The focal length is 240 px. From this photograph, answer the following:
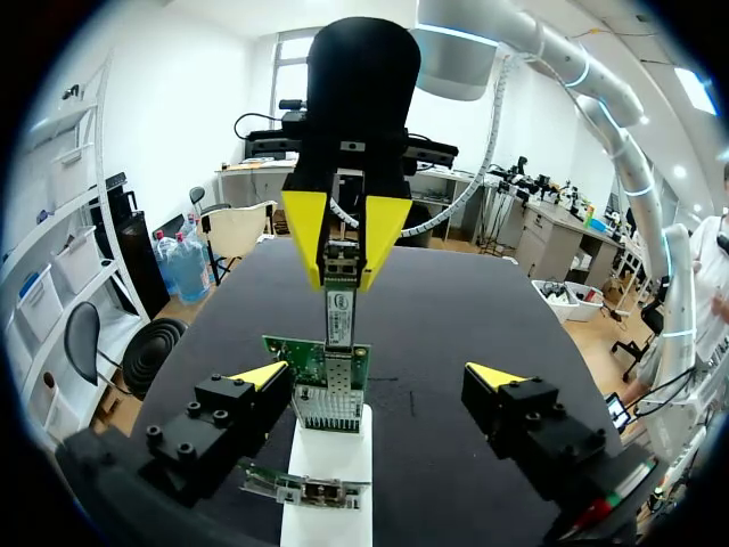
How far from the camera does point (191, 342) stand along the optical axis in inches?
10.79

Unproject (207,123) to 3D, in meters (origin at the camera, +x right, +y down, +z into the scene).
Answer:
(-1.778, -1.645, 1.665)

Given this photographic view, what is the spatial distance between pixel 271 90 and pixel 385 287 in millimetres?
3255

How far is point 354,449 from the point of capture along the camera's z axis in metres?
0.195

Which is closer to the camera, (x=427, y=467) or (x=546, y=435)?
(x=546, y=435)

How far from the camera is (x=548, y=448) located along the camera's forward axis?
39mm

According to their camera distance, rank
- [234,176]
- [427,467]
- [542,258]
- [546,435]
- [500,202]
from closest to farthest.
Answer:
[546,435] → [427,467] → [542,258] → [500,202] → [234,176]

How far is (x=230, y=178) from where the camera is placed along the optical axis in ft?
7.643

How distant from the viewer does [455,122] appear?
7.395 feet

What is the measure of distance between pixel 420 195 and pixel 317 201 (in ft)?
8.684

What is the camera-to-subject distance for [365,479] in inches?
6.63

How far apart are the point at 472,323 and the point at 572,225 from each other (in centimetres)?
177.0

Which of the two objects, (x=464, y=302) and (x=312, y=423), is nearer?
(x=312, y=423)

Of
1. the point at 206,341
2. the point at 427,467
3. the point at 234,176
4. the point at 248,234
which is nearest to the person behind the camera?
the point at 427,467

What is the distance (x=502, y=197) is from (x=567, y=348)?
220.4 cm

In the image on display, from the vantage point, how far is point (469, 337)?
34.9 cm

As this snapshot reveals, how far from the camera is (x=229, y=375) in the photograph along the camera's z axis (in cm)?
24.7

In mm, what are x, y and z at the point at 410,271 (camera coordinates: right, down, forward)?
(73, -14, 494)

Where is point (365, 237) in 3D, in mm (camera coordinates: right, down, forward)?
(-5, -21, 119)

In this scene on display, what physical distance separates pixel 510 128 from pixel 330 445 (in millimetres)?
3254

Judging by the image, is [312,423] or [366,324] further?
[366,324]

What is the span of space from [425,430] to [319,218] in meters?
0.239

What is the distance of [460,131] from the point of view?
229.7 centimetres
